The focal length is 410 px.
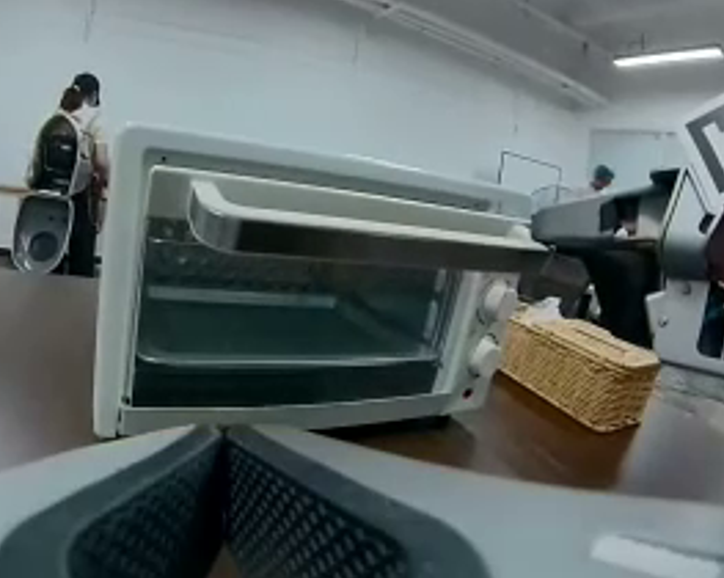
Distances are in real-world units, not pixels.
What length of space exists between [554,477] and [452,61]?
5098mm

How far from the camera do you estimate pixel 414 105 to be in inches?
175.95

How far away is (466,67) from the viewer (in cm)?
472.0

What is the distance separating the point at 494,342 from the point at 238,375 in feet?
0.940

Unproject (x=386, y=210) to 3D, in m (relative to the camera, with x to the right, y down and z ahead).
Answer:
(0.019, -0.055, 0.301)

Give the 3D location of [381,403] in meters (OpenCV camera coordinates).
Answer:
(0.022, 0.114, 0.430)

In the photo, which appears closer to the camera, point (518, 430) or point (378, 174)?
point (378, 174)

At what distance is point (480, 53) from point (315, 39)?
214.2 centimetres

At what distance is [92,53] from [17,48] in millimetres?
663

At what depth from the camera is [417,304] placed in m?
0.494

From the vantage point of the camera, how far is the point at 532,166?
541.2 cm

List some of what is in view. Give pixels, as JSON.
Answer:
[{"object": "white handle bar", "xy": [373, 224]}]

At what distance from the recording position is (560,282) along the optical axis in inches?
79.59

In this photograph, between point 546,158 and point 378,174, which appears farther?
point 546,158

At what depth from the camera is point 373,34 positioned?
3.993 meters

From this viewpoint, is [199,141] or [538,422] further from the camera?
[538,422]

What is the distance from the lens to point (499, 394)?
2.052 feet

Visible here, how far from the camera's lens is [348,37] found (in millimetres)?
3856
